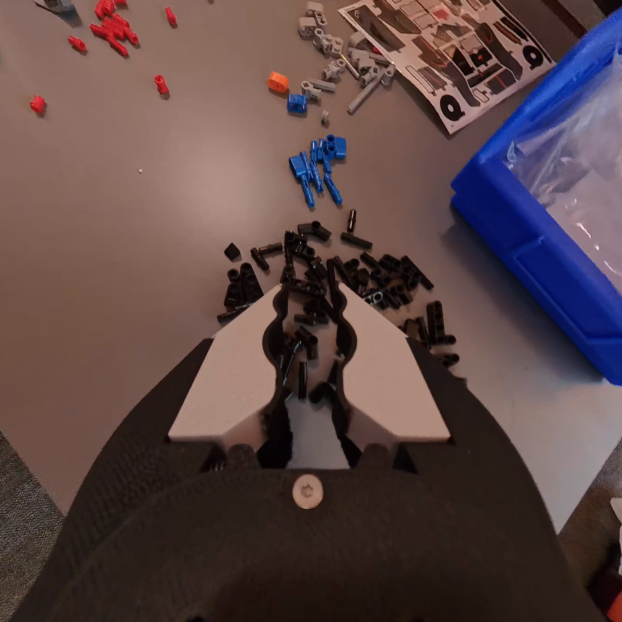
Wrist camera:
<question>Which is at a greater distance from the camera, the surface at (502, 32) or the surface at (609, 299)?
Options: the surface at (502, 32) | the surface at (609, 299)</question>
<answer>the surface at (502, 32)</answer>
<question>From the camera, how far is the surface at (601, 255)?
Options: 15.4 cm | 7.3 cm | 1.6 cm | 3.5 cm</question>
<answer>15.4 cm</answer>
<question>Can you tell if the surface at (408, 450) is closer to the camera than the surface at (34, 567)?
Options: Yes | No</question>
<answer>Yes</answer>
<question>Depth of the surface at (501, 298) from the viewer?
Options: 20.1 cm | 14.3 cm</question>
<answer>20.1 cm</answer>
